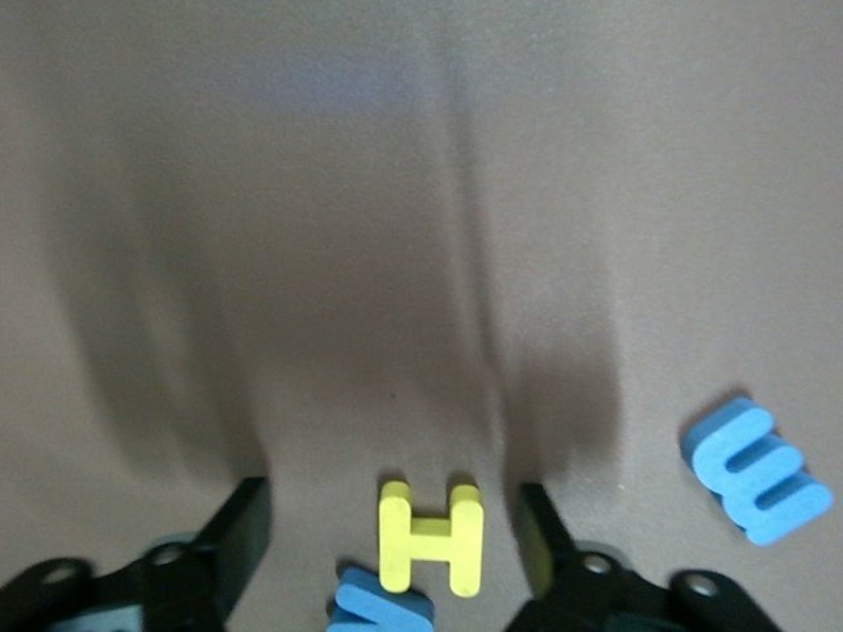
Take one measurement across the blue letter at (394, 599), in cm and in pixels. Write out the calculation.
Real span: about 2.8 cm
Opposite edges: (335, 599), (427, 599)
Span in pixels = 427 - 335 = 92 px
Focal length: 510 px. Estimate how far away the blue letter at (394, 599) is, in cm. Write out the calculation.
Depth = focal length * real span / span in pixels = 510 * 2.8 / 92 = 15.5 cm
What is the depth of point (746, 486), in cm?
13.5
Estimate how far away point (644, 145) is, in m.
0.124
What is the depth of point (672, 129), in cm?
12.3
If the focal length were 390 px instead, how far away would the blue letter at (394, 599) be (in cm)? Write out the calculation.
Depth = focal length * real span / span in pixels = 390 * 2.8 / 92 = 11.9 cm
